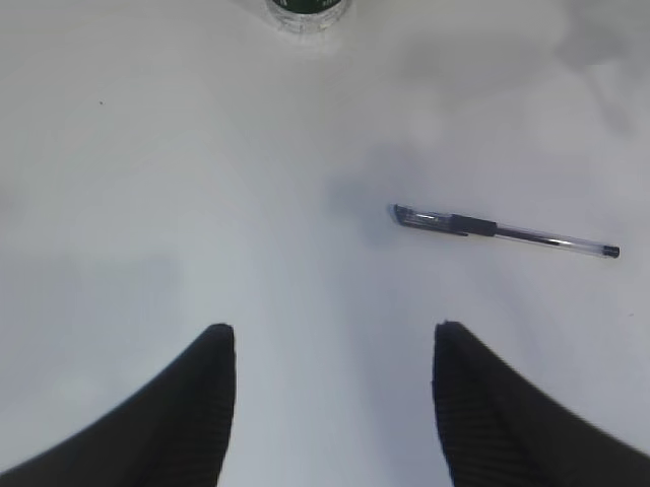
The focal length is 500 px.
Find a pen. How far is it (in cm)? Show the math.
Position in the image: (425, 220)
Edge pixels: (394, 214), (620, 251)
Span in pixels = √((620 - 394)² + (251 - 214)²) = 229 px
Actual span ≈ 15.0 cm
Depth = focal length × actual span / span in pixels = 500 × 15.0 / 229 = 32.8 cm
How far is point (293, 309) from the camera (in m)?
0.319
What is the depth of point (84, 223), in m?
0.327
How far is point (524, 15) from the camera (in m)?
0.375
